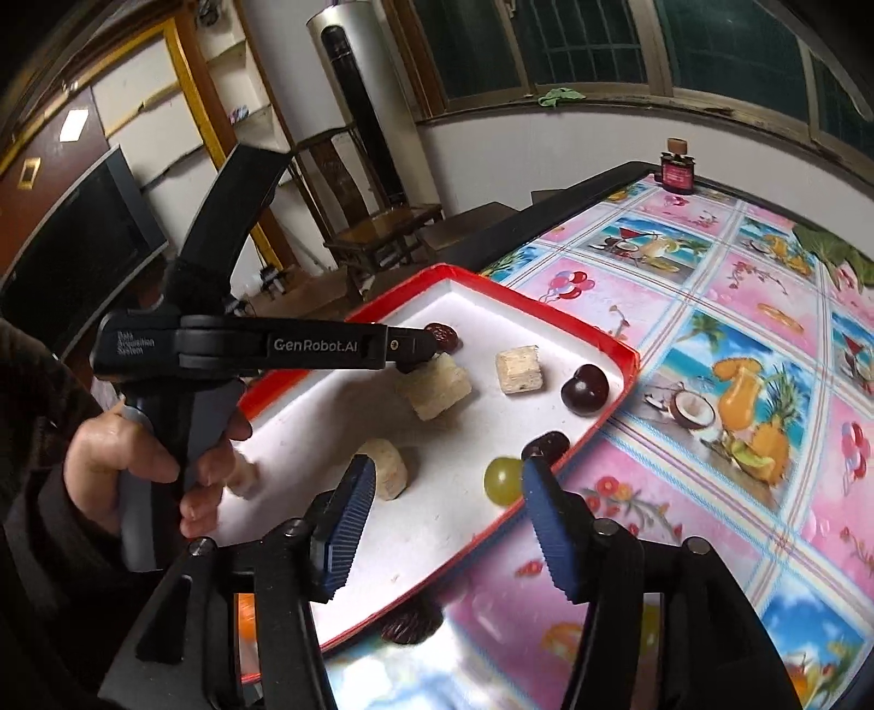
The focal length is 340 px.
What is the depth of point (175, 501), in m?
0.11
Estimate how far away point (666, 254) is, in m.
0.28
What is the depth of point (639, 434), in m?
0.17
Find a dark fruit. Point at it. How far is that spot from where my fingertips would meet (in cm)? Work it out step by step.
Where the fingertips would meet: at (448, 468), depth ≈ 12.9 cm
Dark fruit: at (447, 338), depth ≈ 24.4 cm
Forward = object depth − fingertip depth = 24.4 − 12.9 = 11.5 cm
Right of the fingertips ≈ 0.0 cm
Down from the fingertips ≈ -6.3 cm
Straight-line distance = √(forward² + right² + down²) = √(11.5² + 0.0² + (-6.3)²) = 13.1 cm
